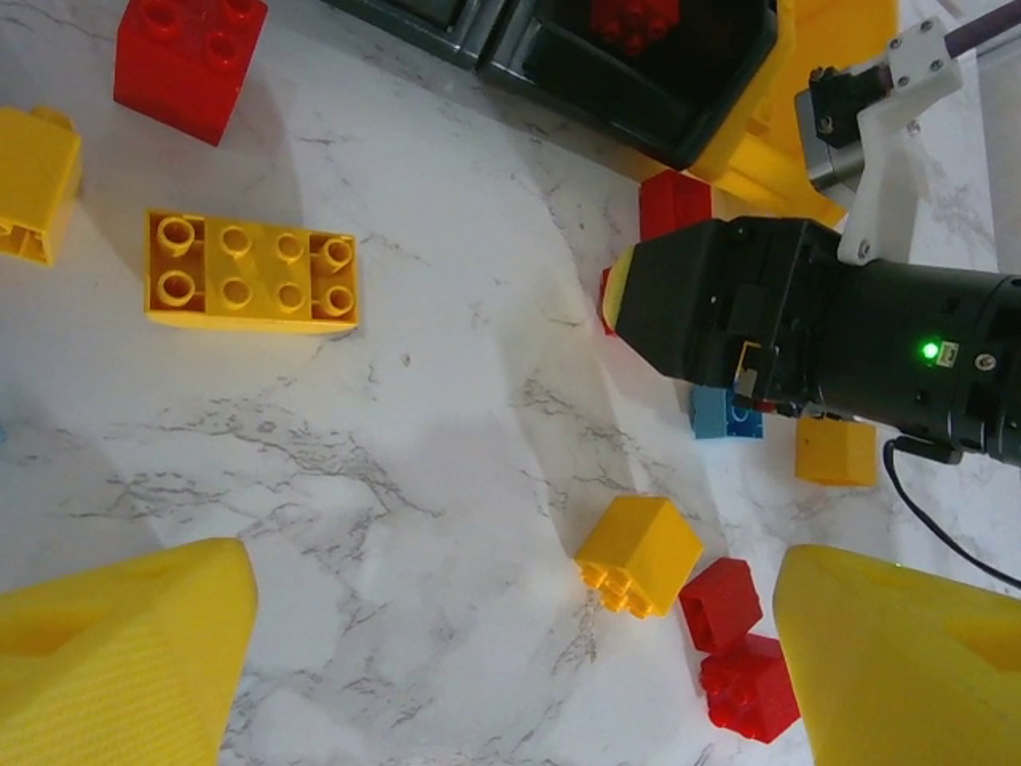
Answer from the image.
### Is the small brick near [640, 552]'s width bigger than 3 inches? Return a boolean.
false

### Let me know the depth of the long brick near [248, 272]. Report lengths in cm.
Looks like 19.2 centimeters.

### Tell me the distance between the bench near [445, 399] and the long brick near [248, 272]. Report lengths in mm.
Just about 89 millimeters.

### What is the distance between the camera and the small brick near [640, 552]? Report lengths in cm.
It's 25.2 centimeters away.

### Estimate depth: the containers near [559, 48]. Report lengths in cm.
Looks like 24.6 centimeters.

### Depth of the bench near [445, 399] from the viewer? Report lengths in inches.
I'd say 9.7 inches.

